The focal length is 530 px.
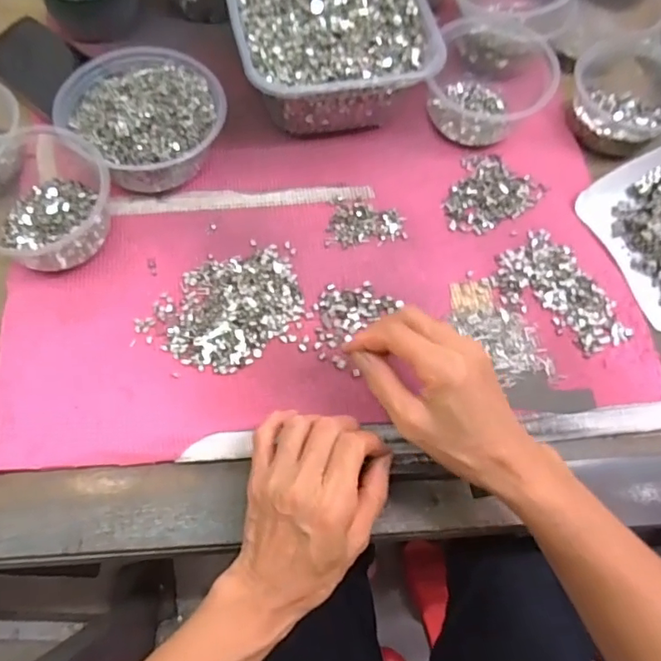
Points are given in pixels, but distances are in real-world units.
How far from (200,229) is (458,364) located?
0.854ft

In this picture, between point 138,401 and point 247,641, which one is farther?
point 138,401

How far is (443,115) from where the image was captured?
52.7cm

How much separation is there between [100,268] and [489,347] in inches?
12.79

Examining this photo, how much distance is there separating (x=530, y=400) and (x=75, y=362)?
0.354m

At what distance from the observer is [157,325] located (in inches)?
16.42

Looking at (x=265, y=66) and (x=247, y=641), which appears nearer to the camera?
(x=247, y=641)

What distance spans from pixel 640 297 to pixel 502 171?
164 mm

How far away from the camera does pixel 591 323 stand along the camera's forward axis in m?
0.456

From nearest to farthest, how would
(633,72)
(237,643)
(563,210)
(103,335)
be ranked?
(237,643) < (103,335) < (563,210) < (633,72)

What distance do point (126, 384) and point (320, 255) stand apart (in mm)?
192

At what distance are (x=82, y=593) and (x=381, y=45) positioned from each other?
99.0 centimetres

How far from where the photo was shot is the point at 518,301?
1.512 ft

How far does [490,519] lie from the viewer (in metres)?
0.400

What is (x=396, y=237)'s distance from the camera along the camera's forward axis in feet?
1.568

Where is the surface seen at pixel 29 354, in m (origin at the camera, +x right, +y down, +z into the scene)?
(-0.232, 0.019, 0.395)

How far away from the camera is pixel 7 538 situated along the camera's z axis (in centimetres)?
35.0

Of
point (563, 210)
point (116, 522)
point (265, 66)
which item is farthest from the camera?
point (563, 210)

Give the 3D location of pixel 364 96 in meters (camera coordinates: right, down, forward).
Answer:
(0.029, -0.201, 0.471)

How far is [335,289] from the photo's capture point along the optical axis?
1.463 feet

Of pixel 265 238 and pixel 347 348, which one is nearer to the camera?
pixel 347 348

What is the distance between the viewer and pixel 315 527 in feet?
1.008

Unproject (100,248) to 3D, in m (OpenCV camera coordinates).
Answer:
(-0.193, -0.069, 0.438)
